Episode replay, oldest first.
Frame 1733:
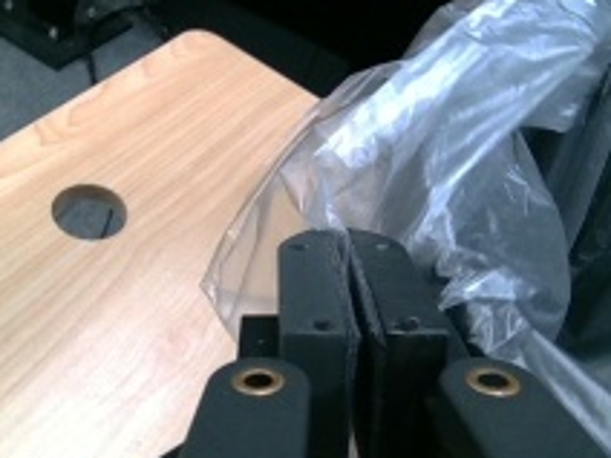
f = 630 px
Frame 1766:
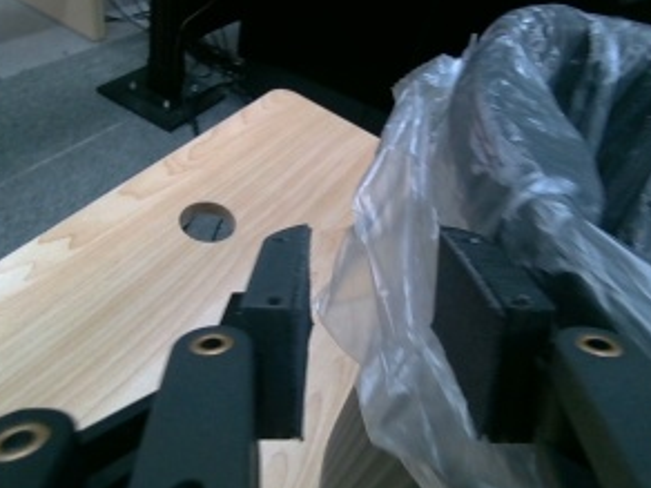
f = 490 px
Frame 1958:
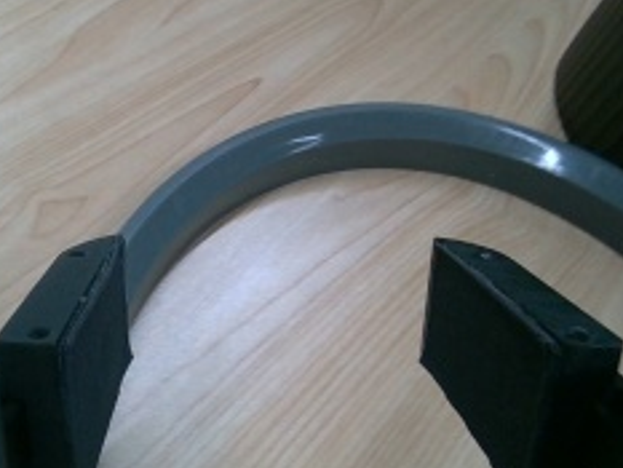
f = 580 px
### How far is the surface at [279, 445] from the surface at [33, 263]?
Around 8.7 cm.

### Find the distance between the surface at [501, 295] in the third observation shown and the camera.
It's about 8.5 cm away.

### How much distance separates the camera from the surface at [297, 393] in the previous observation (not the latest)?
The depth is 8.2 cm.

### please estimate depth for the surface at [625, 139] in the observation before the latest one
23.0 cm, roughly.

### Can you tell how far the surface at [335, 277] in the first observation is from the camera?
Depth: 9.4 cm.

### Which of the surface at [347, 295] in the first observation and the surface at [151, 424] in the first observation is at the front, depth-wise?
It looks like the surface at [347, 295] in the first observation is nearer.

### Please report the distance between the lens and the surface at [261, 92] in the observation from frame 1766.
Estimated at 162.1 cm.

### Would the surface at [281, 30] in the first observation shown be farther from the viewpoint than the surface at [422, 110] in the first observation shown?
yes

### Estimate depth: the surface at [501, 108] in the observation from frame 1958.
Roughly 27.4 cm.

